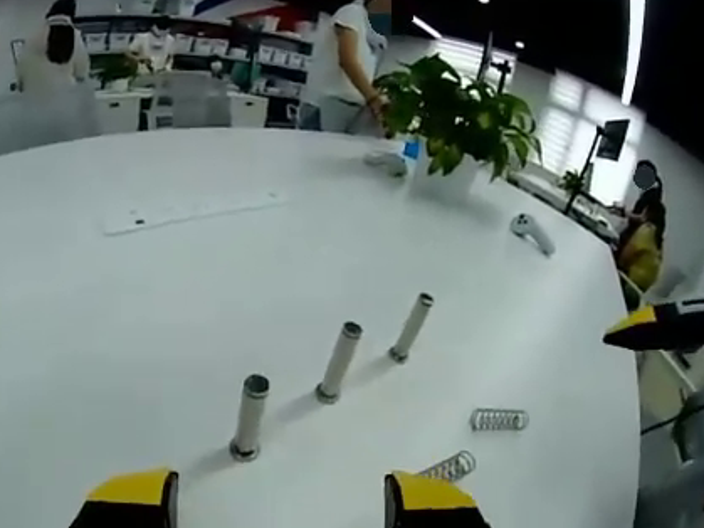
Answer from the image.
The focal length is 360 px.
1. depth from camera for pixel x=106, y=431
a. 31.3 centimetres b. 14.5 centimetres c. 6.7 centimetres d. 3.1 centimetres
b
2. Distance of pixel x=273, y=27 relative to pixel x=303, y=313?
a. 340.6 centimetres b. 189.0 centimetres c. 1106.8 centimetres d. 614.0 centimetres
d
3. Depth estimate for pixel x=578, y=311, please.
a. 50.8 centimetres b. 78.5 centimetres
a
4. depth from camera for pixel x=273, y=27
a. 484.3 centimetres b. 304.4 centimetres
a
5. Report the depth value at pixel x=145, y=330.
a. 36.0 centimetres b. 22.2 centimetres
b
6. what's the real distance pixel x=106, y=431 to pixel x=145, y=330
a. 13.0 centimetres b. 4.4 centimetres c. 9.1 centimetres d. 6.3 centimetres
c
